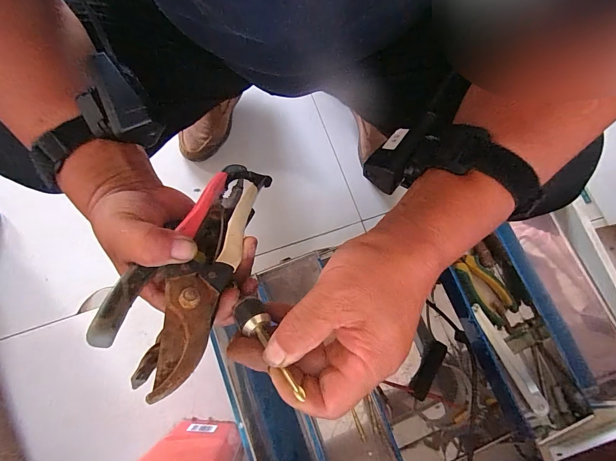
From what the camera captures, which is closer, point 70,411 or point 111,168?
point 111,168

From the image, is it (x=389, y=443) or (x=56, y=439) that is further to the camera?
(x=56, y=439)

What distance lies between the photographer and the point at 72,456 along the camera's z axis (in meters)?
0.539

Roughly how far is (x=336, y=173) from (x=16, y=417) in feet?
2.313

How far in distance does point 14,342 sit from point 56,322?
69mm

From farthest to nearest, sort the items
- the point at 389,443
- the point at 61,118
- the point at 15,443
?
1. the point at 15,443
2. the point at 389,443
3. the point at 61,118

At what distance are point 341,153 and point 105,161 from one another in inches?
19.44

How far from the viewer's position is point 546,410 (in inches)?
17.64

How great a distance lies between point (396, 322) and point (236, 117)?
65.3 cm

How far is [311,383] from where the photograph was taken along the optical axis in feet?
0.639

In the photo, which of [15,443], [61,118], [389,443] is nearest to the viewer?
[61,118]

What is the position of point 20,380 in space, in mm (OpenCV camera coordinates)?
(-492, 258, 554)

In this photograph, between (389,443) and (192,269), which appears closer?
(192,269)

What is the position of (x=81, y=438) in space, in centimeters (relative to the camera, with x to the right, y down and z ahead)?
(-38.7, 35.7, 55.3)

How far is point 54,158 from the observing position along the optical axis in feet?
0.820

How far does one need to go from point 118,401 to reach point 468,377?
62.5 centimetres

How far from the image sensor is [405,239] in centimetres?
19.6

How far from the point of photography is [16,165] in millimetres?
334

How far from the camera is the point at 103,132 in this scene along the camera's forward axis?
0.815ft

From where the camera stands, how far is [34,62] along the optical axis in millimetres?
243

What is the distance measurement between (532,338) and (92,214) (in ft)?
1.906

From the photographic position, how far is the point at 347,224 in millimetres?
650

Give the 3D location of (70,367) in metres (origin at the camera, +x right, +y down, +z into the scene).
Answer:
(-0.428, 0.247, 0.583)
